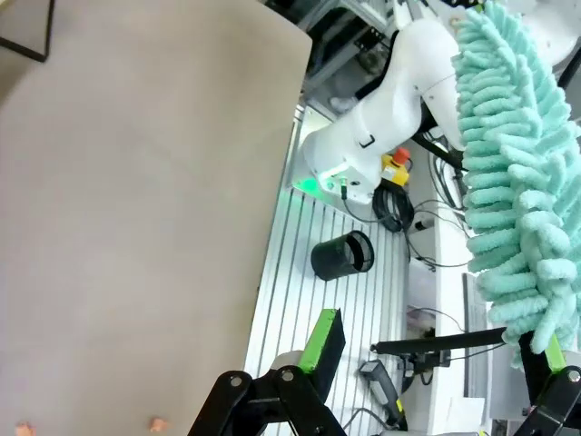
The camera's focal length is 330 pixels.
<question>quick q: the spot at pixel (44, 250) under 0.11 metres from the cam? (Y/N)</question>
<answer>N.</answer>
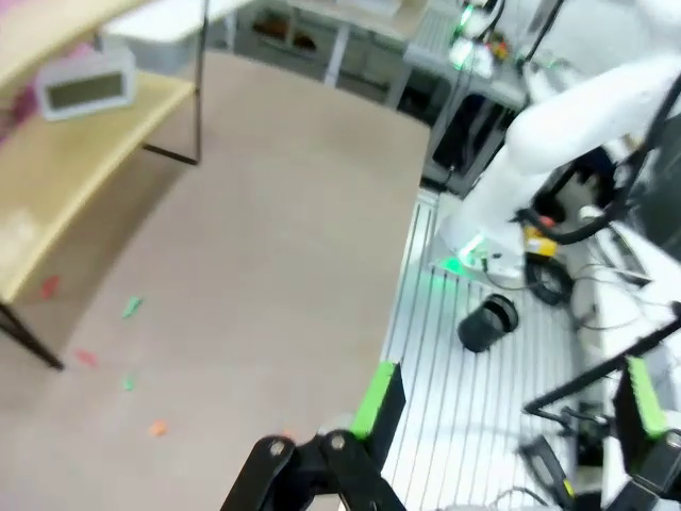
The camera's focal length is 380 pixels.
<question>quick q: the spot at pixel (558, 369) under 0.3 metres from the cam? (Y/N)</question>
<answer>N.</answer>
